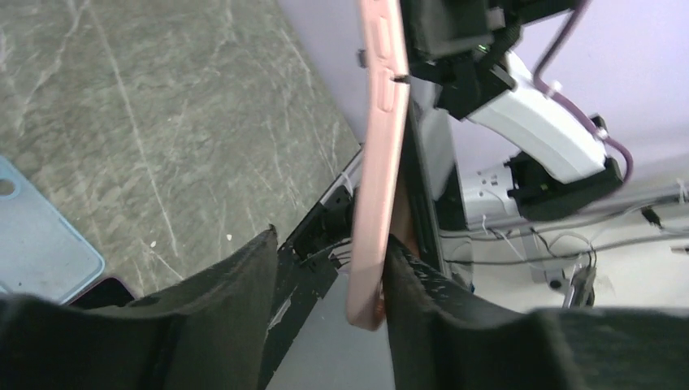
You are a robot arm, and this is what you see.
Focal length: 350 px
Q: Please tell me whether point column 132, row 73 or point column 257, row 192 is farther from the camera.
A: point column 257, row 192
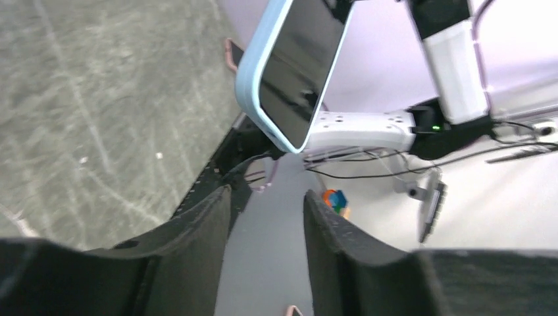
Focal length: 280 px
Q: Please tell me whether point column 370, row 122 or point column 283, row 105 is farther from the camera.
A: point column 370, row 122
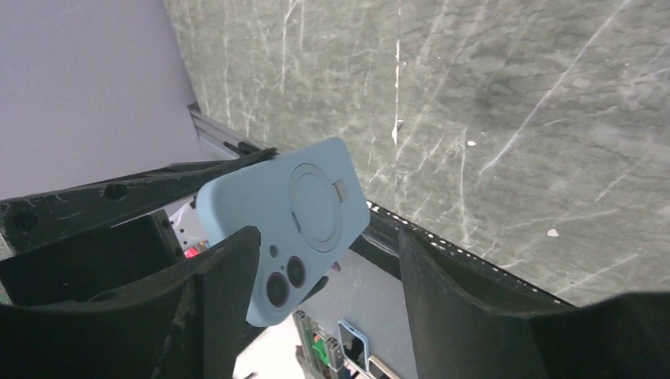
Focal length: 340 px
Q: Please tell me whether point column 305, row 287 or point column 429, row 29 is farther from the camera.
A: point column 429, row 29
